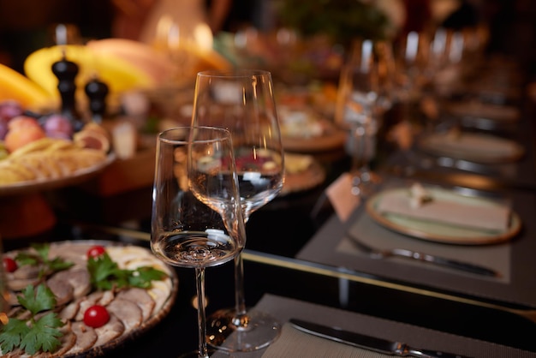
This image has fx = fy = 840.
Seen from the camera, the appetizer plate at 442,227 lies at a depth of 106.5 cm.
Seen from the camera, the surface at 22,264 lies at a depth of 91.3 cm.
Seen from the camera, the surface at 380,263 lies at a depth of 99.5 cm.
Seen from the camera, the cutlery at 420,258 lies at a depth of 99.9 cm.
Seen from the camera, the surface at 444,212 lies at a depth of 108.9 cm.
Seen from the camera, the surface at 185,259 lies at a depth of 75.8 cm.
